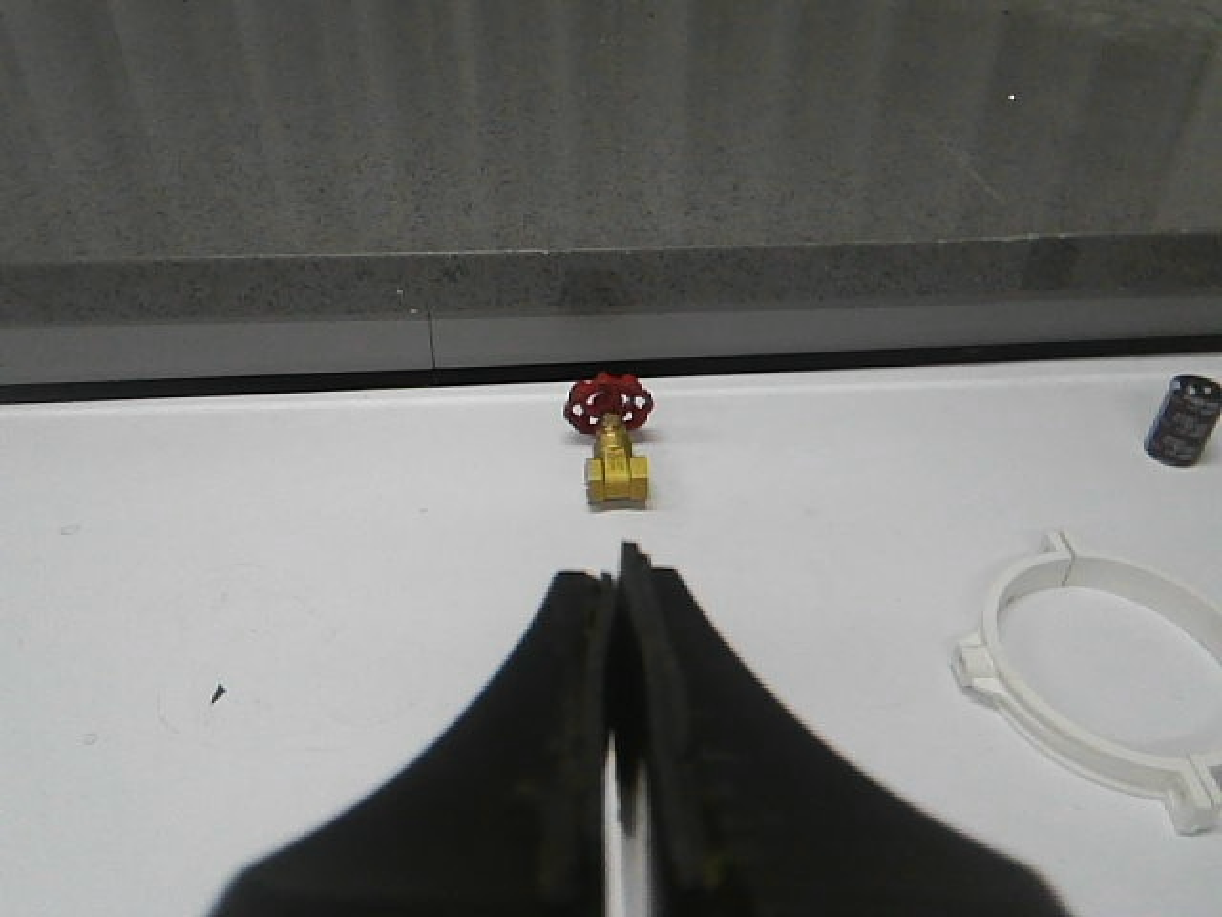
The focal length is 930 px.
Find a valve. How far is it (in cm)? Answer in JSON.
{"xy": [608, 405], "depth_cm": 54.0}
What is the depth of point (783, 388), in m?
0.60
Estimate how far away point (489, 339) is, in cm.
59.4
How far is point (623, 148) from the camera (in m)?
0.67
